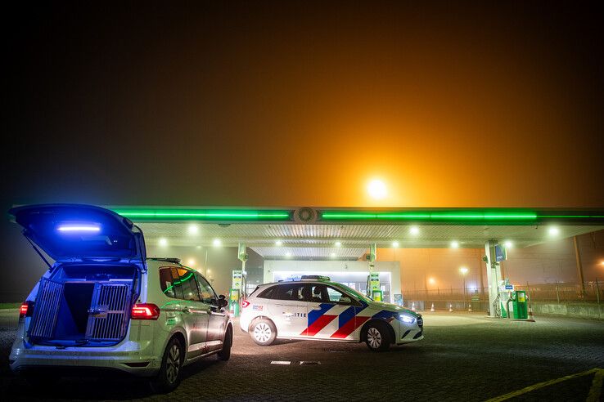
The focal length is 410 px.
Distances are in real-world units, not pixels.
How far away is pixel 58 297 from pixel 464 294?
40573mm

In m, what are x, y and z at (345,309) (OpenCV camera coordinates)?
(1.03, 2.56, 9.57)

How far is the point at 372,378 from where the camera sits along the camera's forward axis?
625 centimetres

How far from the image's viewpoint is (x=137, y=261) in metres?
5.32

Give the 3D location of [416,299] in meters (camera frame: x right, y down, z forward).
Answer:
(15.09, 12.94, 53.16)

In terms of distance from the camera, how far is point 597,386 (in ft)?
18.8

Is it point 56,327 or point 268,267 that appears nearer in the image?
point 56,327

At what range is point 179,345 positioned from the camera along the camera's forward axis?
5617 millimetres

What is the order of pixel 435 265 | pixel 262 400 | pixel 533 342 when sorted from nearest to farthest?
1. pixel 262 400
2. pixel 533 342
3. pixel 435 265

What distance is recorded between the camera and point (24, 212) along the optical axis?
511 cm

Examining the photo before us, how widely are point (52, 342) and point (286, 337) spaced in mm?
5734

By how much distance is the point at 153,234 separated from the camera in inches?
848

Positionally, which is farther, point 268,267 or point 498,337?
point 268,267

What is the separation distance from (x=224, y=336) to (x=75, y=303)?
2.85 m

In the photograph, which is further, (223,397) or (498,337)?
(498,337)

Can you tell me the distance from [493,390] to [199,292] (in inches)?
183

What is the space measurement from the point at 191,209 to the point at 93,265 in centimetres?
1081

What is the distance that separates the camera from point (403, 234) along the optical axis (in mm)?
20609

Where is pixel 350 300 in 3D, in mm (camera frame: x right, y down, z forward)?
(1159, 2367, 9641)

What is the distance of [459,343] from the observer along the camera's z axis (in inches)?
422

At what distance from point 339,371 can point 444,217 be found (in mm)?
11352

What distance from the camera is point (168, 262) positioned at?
5.84m

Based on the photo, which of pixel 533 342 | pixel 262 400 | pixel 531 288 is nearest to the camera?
pixel 262 400
